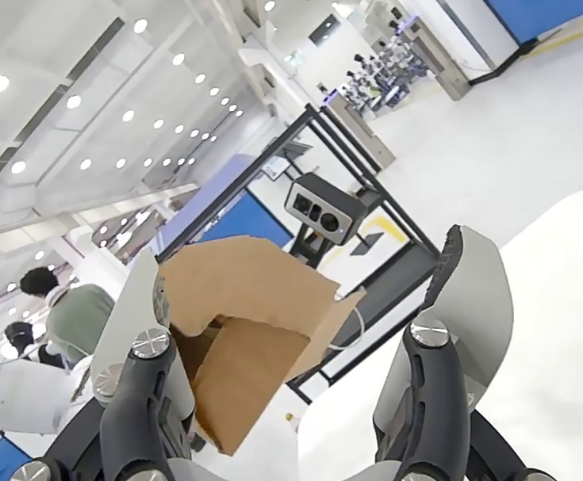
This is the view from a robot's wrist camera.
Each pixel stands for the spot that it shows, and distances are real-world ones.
Euclidean the spot at x=163, y=312–the spot at x=219, y=38 = 6.31 metres.
the spot at x=347, y=422 z distance from camera = 0.57 metres.
the spot at x=370, y=62 distance from lens = 5.50 metres.
range to the spot at x=280, y=43 = 5.78 metres.
est. distance the spot at x=347, y=422 to the spot at x=438, y=375 = 0.55 metres.
distance from camera to the spot at x=438, y=375 = 0.08 metres.
farthest of the spot at x=163, y=312 and the spot at x=219, y=38 = The spot at x=219, y=38.
the spot at x=538, y=53 camera depth = 3.67 metres.
